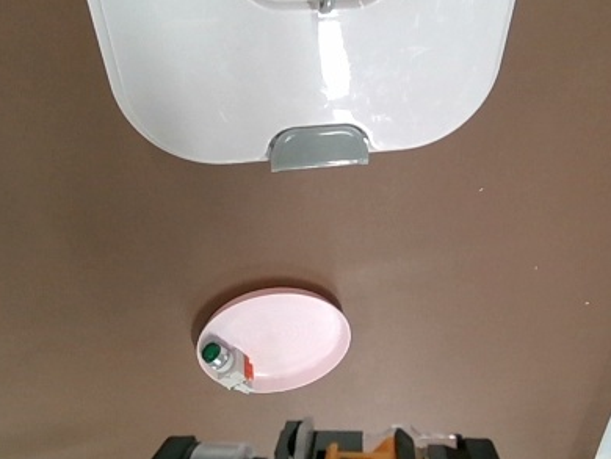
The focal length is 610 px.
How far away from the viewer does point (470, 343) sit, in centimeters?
81.5 centimeters
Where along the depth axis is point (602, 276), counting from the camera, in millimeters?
766 millimeters
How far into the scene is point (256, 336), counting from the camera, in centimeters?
71.9 centimeters
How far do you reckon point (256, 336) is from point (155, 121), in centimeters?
39.8 centimeters
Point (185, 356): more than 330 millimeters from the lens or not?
yes
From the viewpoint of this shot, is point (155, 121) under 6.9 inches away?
no
